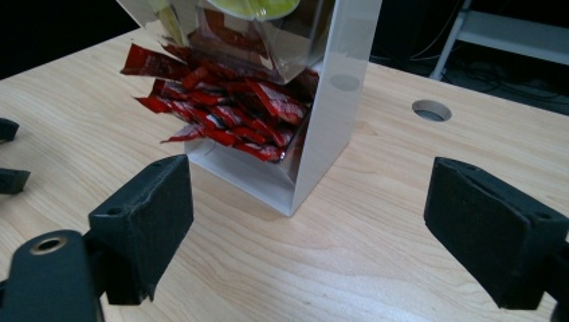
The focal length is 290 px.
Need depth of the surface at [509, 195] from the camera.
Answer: Depth: 0.069m.
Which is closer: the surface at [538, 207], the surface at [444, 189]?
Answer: Closer: the surface at [538, 207]
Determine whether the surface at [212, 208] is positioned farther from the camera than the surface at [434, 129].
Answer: no
